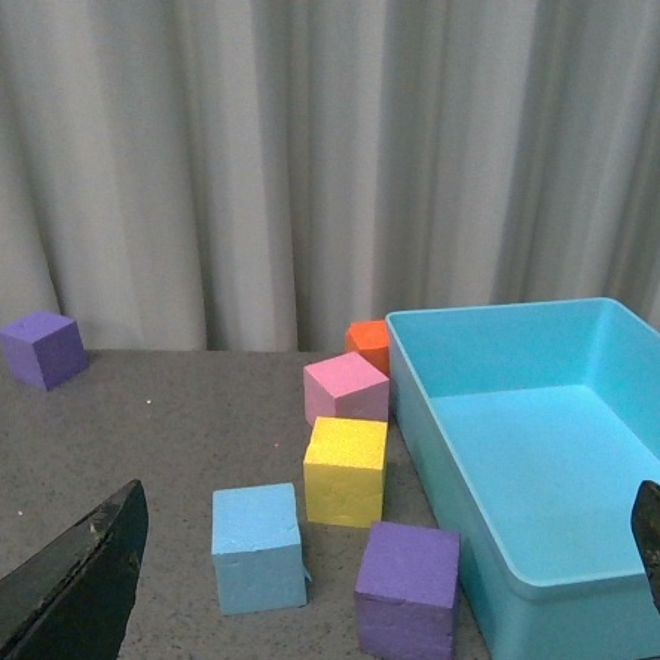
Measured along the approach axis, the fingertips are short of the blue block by 19 centimeters.
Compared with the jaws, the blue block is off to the left.
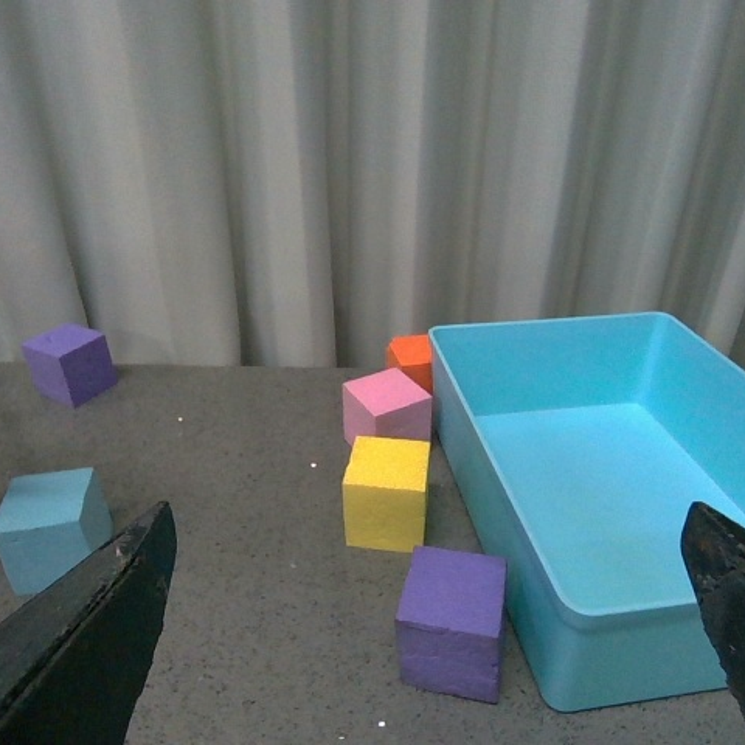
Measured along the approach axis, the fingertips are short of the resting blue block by 23 centimeters.
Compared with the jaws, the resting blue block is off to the left.
